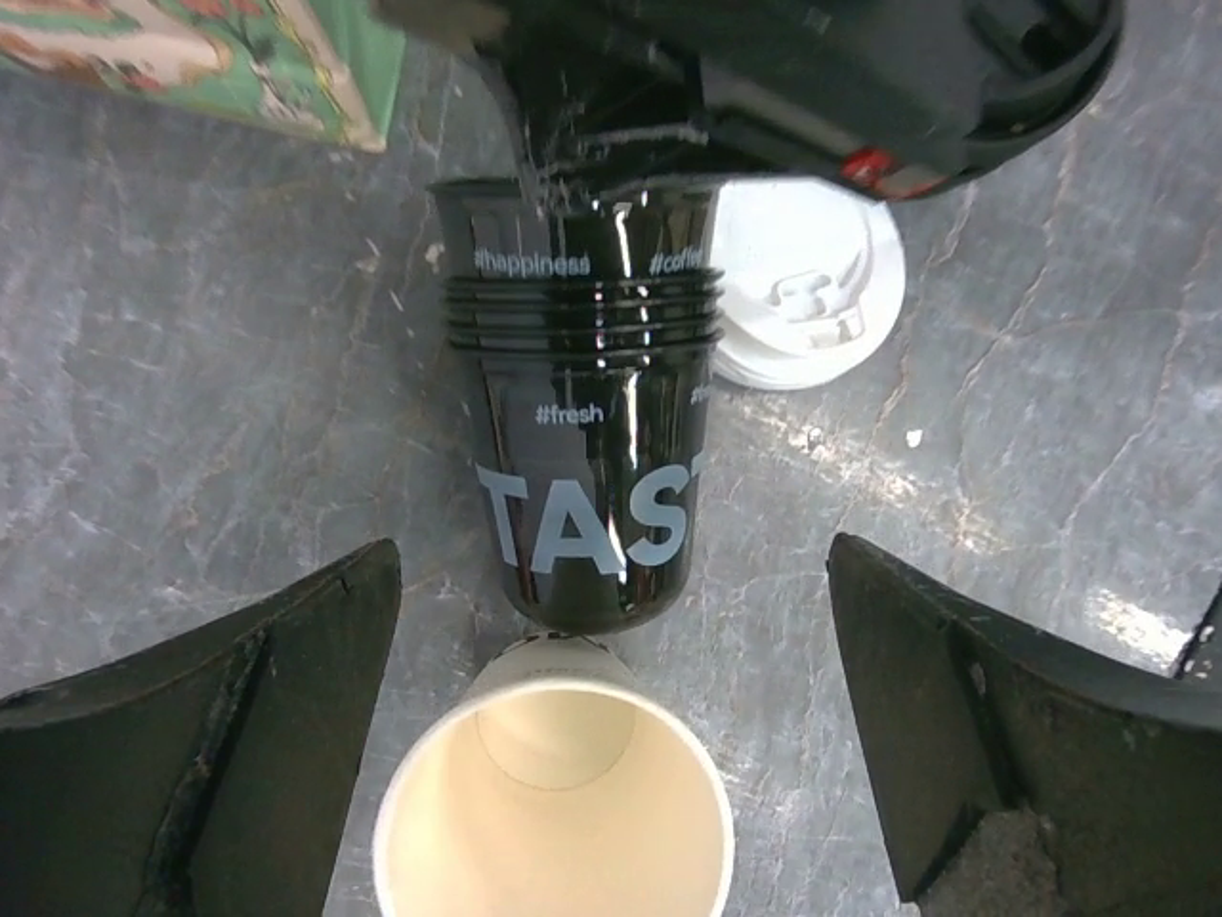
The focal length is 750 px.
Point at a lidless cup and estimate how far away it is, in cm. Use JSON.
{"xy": [592, 415], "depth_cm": 20.3}
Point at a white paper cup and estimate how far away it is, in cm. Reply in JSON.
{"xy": [558, 797], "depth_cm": 28.1}
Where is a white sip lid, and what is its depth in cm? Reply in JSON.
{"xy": [808, 253], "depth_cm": 26.9}
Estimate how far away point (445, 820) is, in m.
0.208
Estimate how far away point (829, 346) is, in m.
0.266
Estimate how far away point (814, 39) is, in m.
0.076
